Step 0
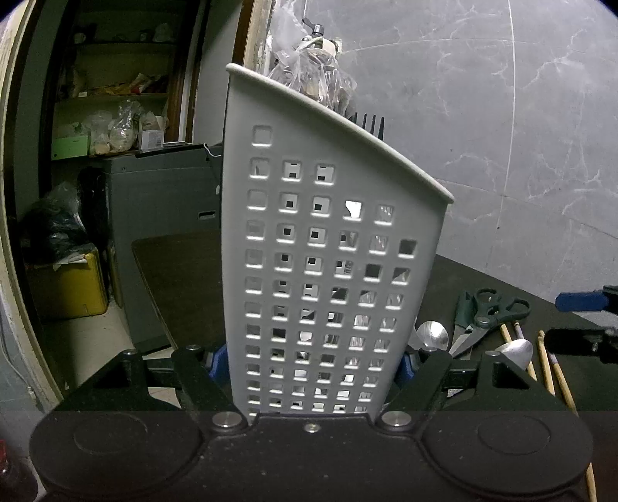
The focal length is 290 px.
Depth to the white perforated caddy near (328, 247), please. The range from the camera to the white perforated caddy near (328, 247) is 3.5 inches.
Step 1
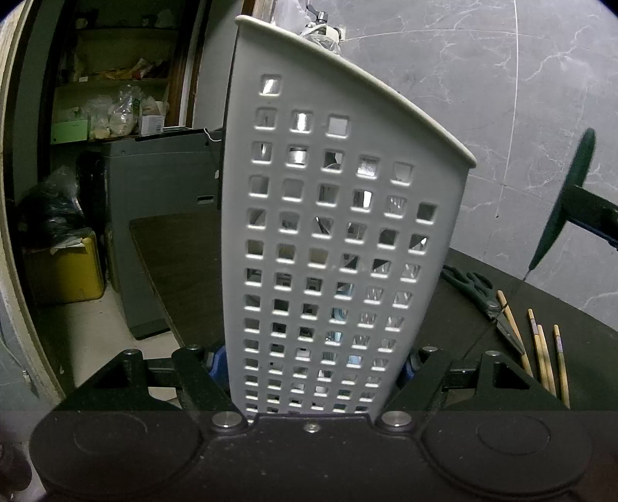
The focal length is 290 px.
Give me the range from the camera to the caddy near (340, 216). From the viewpoint of this photo, the caddy near (340, 216) is 3.1 inches away.
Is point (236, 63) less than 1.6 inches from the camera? No.
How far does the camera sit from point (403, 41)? The z-distance from the camera to point (403, 41) is 17.4 inches.
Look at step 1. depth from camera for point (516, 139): Relative to the camera, point (516, 139) sits at a depth of 13.7 inches.
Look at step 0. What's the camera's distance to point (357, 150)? The picture puts point (357, 150) at a depth of 3.0 inches.
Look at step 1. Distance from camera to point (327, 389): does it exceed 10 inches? No.
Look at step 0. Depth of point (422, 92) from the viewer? The distance between the lens and point (422, 92) is 18.5 inches.
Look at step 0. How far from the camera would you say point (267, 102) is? Seen from the camera, point (267, 102) lies at a depth of 2.9 inches.
